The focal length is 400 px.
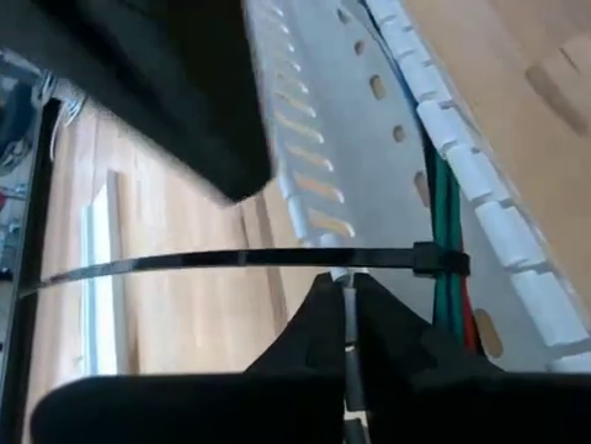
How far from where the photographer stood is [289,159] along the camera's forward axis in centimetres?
15.3

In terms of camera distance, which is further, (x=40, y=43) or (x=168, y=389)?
(x=40, y=43)

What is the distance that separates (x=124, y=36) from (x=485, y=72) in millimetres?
100

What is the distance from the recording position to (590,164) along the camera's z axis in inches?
3.58

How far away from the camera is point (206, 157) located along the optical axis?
0.248 feet

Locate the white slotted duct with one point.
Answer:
(502,234)

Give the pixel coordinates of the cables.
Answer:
(445, 302)

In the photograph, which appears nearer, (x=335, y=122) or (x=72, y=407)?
(x=72, y=407)

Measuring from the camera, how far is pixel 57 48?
2.51 inches

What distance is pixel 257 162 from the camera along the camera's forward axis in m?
0.081

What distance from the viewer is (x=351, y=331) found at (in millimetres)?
86

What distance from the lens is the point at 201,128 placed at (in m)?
0.073

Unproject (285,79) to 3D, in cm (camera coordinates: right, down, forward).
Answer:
(-0.4, -6.2, 17.3)

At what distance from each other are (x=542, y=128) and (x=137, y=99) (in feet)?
0.315

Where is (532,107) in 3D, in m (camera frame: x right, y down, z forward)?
(0.063, -0.030, 0.103)

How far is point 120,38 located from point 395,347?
2.58 inches

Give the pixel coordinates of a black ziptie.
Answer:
(218, 262)

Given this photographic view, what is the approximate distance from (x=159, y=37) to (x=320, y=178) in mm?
91

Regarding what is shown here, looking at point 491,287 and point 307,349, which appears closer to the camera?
point 307,349

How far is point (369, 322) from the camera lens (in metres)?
0.076
